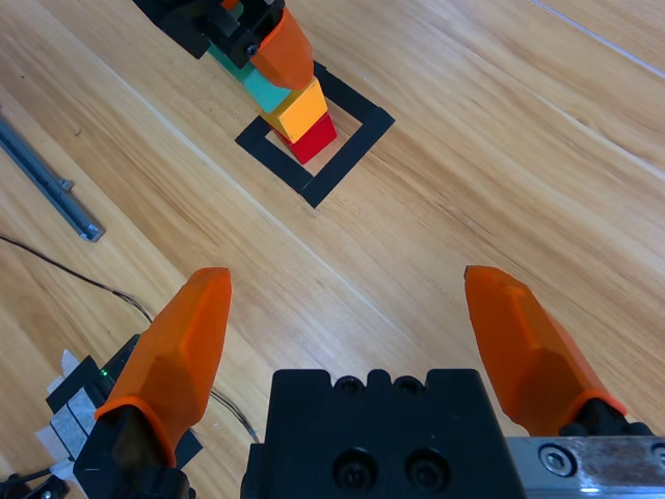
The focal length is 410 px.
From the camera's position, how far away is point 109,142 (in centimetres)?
39.1

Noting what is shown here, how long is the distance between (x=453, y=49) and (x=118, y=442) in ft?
1.230

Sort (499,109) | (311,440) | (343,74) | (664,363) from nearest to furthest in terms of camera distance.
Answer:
1. (311,440)
2. (664,363)
3. (499,109)
4. (343,74)

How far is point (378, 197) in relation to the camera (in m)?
0.336

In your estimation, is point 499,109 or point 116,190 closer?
point 499,109

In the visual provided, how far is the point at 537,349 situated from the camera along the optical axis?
0.100m

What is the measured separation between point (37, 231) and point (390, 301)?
0.340 meters

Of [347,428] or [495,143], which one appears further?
[495,143]

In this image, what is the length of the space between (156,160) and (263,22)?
238 millimetres

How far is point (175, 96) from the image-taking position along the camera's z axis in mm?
388

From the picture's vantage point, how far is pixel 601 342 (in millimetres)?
289

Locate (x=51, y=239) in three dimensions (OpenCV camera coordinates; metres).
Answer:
(-0.267, -0.018, 0.383)

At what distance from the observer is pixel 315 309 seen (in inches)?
12.93

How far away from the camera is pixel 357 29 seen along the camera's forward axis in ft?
1.202

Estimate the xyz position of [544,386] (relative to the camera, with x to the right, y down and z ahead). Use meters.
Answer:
(0.053, 0.032, 0.100)

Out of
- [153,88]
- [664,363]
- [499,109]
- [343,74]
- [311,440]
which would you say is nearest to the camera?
[311,440]

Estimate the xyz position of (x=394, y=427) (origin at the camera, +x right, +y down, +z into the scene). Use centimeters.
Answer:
(1.1, 3.0, 7.2)

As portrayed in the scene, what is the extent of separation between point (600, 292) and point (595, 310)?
0.013 m

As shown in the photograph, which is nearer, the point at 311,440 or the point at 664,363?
the point at 311,440

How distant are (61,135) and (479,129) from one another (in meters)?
0.397

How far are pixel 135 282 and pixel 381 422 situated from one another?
34.1cm

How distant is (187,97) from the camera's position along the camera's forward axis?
0.385 m

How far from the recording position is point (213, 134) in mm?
373
